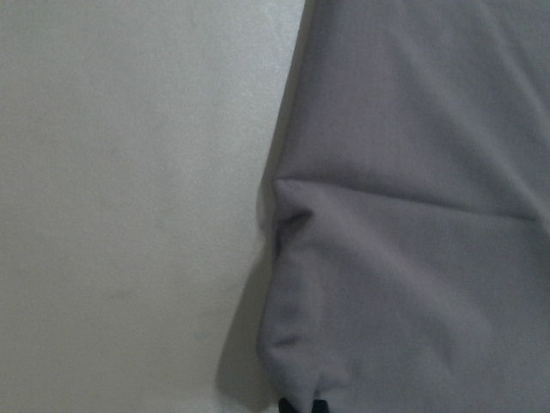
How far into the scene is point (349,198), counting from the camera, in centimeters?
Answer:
I'd estimate 18.4 centimeters.
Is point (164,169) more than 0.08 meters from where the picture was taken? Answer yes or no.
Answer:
yes
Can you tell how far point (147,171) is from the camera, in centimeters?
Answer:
15.6 centimeters or so.
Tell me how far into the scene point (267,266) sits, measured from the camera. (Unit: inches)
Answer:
That's 6.8 inches.
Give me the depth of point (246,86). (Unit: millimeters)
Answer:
Maybe 173 millimeters.
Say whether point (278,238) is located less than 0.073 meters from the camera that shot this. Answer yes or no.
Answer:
no
